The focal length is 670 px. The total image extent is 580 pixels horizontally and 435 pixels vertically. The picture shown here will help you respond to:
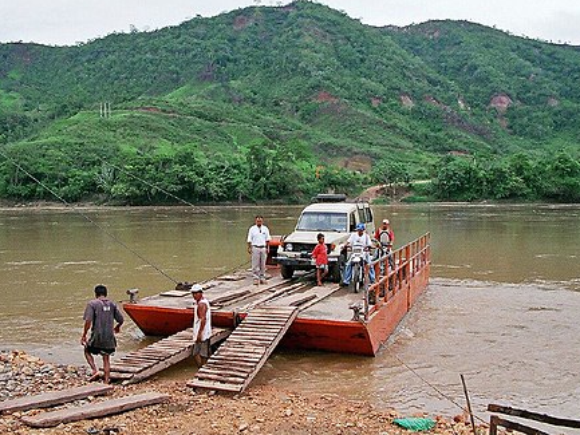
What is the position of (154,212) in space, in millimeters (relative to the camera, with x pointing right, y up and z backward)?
(-11783, 466, -57580)

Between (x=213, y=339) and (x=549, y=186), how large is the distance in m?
60.3

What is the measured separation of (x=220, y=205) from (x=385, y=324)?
175 ft

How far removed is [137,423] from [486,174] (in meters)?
63.5

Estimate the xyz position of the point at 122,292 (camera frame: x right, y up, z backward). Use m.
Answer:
(-4.75, -2.13, -18.75)

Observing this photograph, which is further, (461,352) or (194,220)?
(194,220)

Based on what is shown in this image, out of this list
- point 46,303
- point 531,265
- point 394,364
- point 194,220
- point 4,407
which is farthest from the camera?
point 194,220

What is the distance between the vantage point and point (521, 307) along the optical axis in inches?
679

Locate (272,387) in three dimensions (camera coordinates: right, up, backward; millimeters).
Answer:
(-263, -2532, -9988)

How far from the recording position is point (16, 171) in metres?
66.8

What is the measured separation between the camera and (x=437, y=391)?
1026 cm

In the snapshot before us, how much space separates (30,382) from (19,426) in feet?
6.66

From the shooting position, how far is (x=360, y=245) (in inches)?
577

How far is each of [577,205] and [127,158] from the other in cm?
4428

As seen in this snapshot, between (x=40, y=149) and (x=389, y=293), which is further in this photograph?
(x=40, y=149)

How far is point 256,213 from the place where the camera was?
55964mm

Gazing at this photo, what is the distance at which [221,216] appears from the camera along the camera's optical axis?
53291 mm

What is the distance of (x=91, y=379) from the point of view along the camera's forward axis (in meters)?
9.33

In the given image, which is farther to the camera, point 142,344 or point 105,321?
point 142,344

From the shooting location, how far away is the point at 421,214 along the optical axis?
53.7m

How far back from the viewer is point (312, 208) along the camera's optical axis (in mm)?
16019

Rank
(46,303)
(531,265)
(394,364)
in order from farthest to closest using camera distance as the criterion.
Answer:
(531,265)
(46,303)
(394,364)

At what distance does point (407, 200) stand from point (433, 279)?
4621 centimetres
